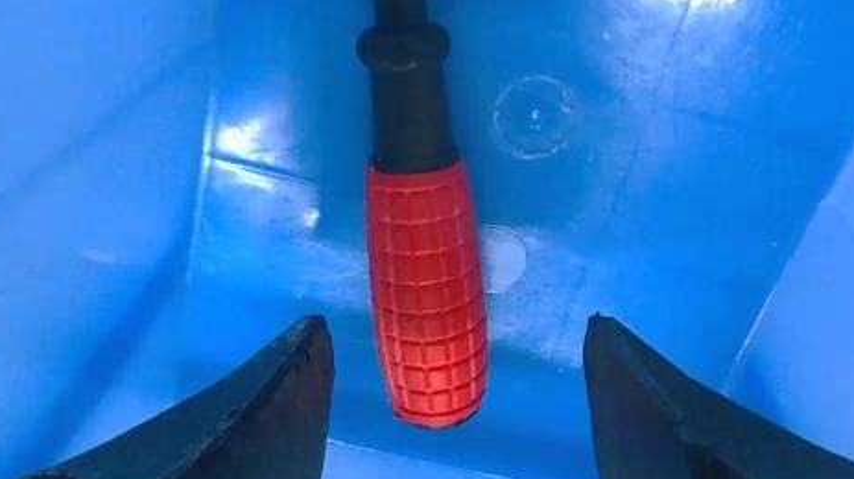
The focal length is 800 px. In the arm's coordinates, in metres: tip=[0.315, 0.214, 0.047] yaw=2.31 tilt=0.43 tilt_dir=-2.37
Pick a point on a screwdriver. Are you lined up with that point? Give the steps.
Screwdriver: pixel (427, 288)
Where the gripper would land: (462, 300)
Error right in the image ≈ -0.007 m
Error up in the image ≈ 0.004 m
Image right, in the arm's axes = (cos(yaw), sin(yaw)) = (cos(2.31), sin(2.31)) = (-0.674, 0.739)
Image up, in the arm's axes = (-sin(yaw), cos(yaw)) = (-0.739, -0.674)
Move = error right × image right + error up × image up = -0.007 × (-0.674, 0.739) + 0.004 × (-0.739, -0.674) = (0.002, -0.008) m
Target = tip + move = (0.315, 0.214) + (0.002, -0.008) = (0.317, 0.206) m
Distance to move = √(0.002² + (-0.008)²) = 0.008 m
Lined up (within 0.02 m)? 0.008 < 0.02, so yes
